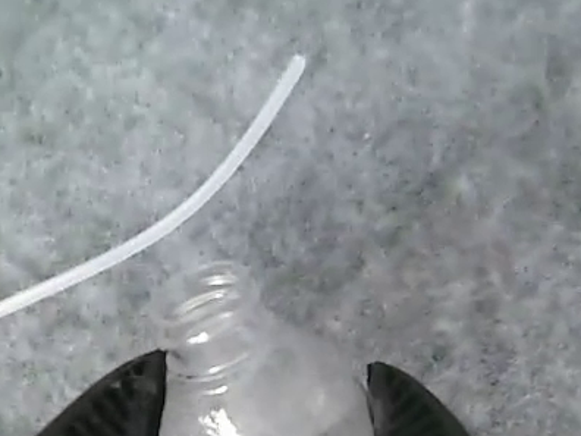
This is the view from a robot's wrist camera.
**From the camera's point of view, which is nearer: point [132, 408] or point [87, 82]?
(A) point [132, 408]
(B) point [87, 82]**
(A) point [132, 408]

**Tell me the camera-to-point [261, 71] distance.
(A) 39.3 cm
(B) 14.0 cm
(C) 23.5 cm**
(B) 14.0 cm

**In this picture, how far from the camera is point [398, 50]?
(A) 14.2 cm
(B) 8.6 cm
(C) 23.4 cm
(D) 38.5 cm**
(A) 14.2 cm

